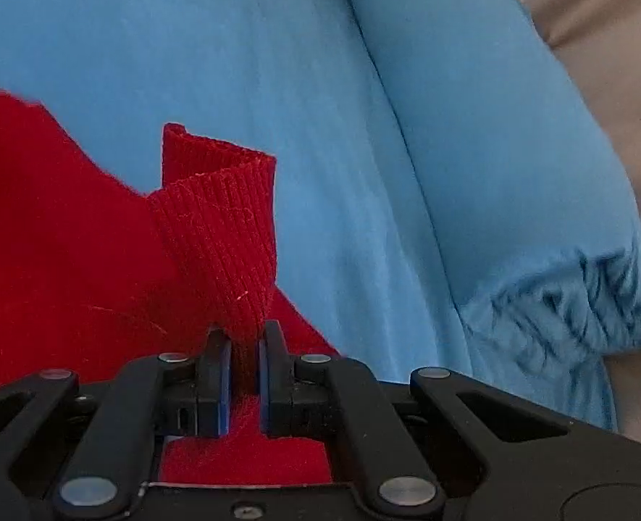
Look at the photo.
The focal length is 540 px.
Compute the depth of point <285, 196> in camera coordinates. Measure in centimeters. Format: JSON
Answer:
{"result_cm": 36.0}
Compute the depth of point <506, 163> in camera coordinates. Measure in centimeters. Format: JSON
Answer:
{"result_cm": 44.9}
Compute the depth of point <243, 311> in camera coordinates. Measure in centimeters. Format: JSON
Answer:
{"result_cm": 13.1}
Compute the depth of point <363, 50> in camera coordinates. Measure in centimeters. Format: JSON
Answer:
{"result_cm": 60.8}
